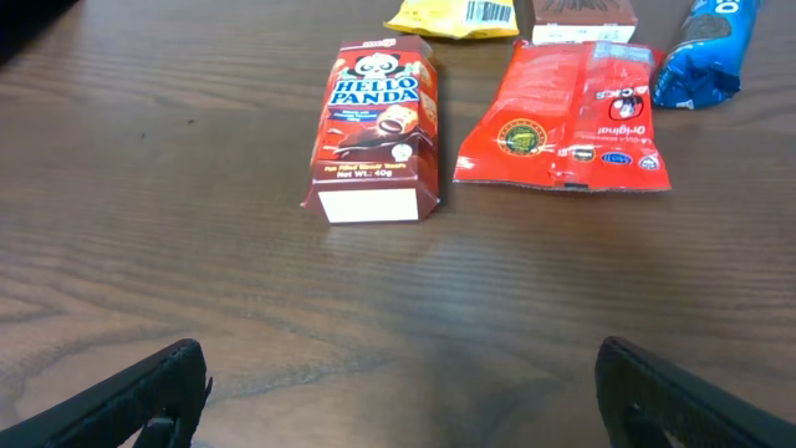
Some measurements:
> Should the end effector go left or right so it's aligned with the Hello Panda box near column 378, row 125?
left
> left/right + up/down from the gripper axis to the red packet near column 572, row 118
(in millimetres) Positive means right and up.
103, 29
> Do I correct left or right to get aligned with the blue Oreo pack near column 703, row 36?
right
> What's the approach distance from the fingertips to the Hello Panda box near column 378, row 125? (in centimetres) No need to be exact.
16
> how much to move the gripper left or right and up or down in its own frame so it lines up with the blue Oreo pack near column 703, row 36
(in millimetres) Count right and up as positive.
200, 73
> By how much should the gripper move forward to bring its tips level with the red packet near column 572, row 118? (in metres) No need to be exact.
0.17
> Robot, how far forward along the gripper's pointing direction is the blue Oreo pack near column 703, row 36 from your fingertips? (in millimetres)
216
